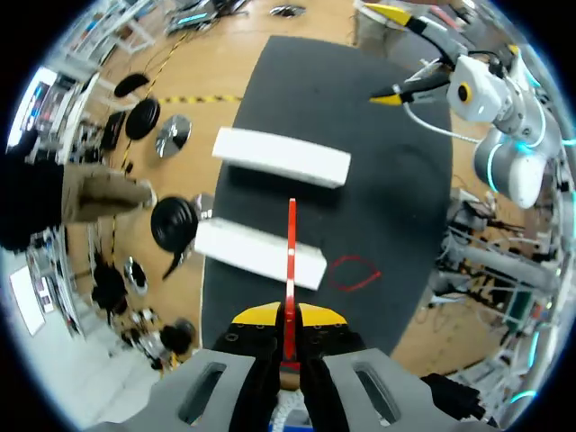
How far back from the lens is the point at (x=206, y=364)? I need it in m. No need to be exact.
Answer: Maybe 0.05 m.
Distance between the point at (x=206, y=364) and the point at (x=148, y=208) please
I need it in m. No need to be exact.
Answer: My estimate is 1.73 m.
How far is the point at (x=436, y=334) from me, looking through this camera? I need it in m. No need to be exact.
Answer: That's 1.29 m.
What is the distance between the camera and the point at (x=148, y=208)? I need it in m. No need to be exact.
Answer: The depth is 1.28 m.
